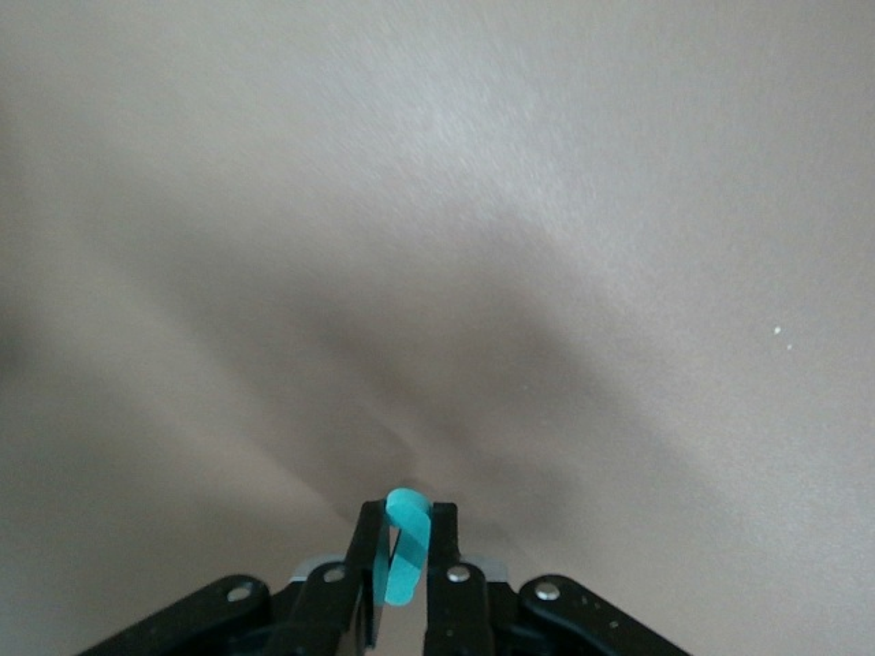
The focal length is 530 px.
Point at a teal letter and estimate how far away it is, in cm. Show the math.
Position in the image: (404, 544)
Endpoints: (408, 489), (408, 603)
Apparent size = 603 − 489 = 114 px
Physical size ≈ 3.5 cm
Depth = focal length × physical size / apparent size = 530 × 3.5 / 114 = 16.3 cm
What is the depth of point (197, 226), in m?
0.16
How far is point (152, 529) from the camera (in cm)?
17.8
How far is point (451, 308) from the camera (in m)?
0.16
